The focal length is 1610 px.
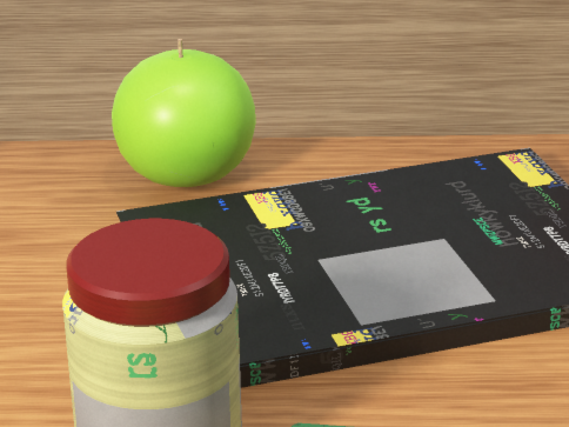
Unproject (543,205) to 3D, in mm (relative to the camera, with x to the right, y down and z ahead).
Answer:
(137, -4, 856)

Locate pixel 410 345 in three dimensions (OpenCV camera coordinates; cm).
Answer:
(5.9, 6.1, 74.8)

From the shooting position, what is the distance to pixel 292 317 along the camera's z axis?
76.0cm

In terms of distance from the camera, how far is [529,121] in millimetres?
2566

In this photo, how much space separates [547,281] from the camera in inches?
30.92

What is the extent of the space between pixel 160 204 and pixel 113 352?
0.890 ft

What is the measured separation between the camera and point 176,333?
625mm

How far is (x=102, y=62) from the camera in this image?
2808mm

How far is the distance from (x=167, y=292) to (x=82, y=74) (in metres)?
2.183

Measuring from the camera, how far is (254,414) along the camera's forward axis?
0.712m

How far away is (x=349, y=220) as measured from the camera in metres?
0.844

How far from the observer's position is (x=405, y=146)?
0.950m

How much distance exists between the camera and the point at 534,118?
2577 millimetres

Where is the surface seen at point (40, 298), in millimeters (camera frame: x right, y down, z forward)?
(-121, 42, 803)
